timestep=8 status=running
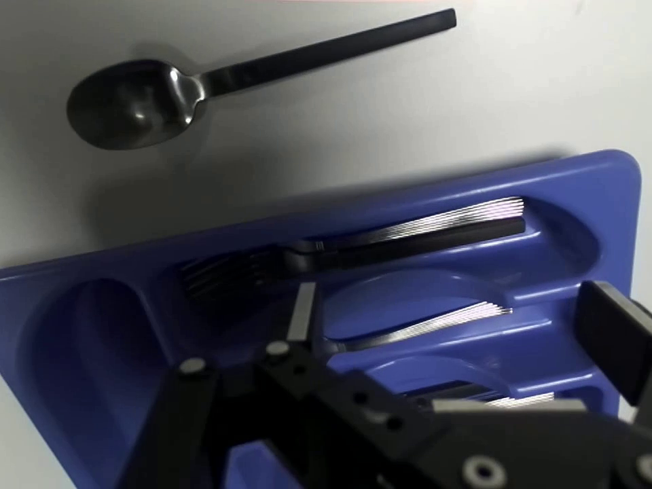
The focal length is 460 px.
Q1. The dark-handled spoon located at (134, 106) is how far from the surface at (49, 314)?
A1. 12.0 cm

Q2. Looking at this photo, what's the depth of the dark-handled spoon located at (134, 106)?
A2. 22.9 cm

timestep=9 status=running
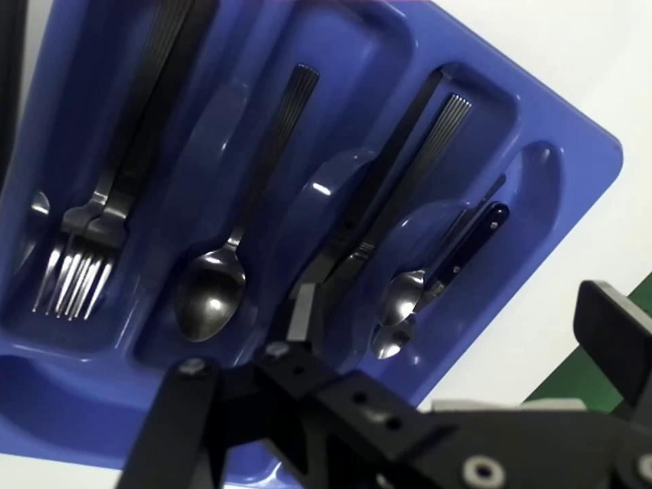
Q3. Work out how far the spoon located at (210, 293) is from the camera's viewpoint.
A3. 29.3 cm

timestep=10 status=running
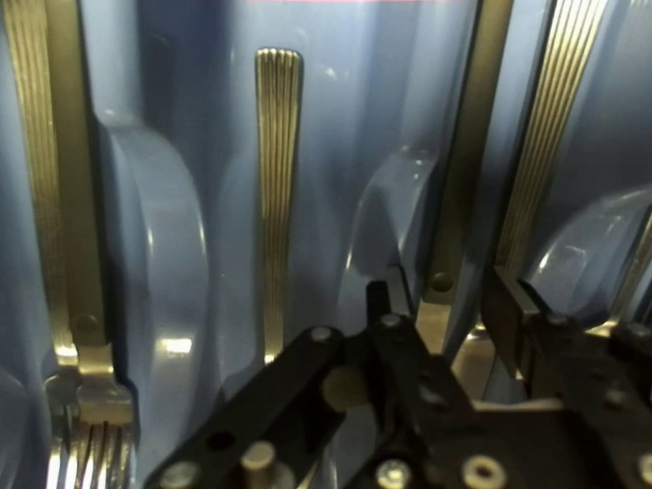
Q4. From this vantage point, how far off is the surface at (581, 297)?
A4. 17.3 cm

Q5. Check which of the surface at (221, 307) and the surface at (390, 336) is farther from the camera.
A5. the surface at (221, 307)

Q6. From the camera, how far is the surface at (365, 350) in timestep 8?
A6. 30.2 cm

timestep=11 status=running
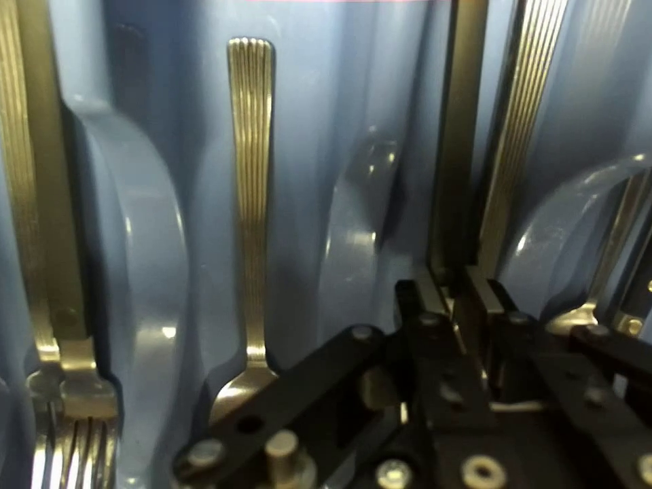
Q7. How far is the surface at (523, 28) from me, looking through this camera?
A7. 13.5 cm

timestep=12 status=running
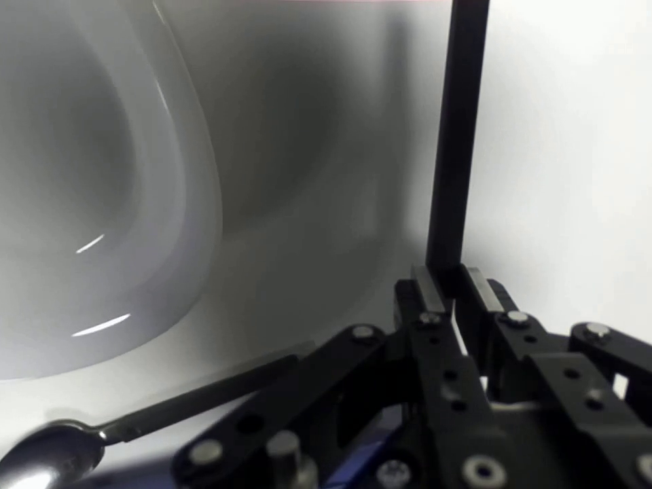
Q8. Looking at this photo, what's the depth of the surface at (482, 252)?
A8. 22.5 cm

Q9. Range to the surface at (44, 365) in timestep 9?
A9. 31.4 cm

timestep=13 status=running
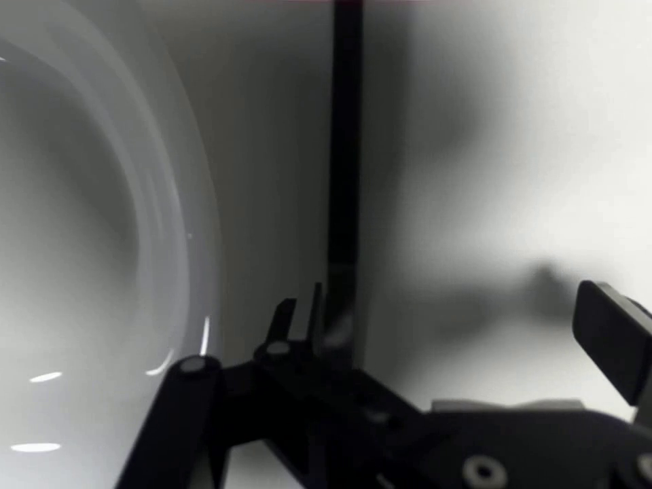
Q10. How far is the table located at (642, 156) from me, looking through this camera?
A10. 16.0 cm

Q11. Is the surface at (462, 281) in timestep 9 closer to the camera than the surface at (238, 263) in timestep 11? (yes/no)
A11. no

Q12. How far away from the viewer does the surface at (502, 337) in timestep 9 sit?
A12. 37.0 cm

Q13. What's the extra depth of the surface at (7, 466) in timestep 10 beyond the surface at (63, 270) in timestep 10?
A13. 3.8 cm

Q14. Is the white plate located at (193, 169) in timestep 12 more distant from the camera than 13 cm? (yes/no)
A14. yes

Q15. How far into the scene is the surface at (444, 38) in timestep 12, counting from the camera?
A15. 19.2 cm

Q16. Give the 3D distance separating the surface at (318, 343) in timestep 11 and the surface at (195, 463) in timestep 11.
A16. 10.3 cm

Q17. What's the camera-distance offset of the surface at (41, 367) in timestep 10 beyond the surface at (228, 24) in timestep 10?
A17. 5.6 cm

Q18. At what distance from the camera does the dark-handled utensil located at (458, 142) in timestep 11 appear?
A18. 14.7 cm

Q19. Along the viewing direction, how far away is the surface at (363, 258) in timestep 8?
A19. 27.5 cm

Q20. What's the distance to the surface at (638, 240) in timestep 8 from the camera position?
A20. 28.6 cm

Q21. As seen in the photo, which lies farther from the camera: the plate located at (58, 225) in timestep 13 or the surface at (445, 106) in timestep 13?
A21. the plate located at (58, 225) in timestep 13

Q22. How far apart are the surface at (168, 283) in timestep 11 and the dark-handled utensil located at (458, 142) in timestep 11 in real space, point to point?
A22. 11.1 cm

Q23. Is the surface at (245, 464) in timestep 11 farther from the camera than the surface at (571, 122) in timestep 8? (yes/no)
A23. no

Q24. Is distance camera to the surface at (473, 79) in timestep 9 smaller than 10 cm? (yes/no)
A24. no

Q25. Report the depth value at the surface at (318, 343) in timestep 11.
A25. 18.2 cm

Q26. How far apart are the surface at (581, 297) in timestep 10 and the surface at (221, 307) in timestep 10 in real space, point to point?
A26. 13.6 cm

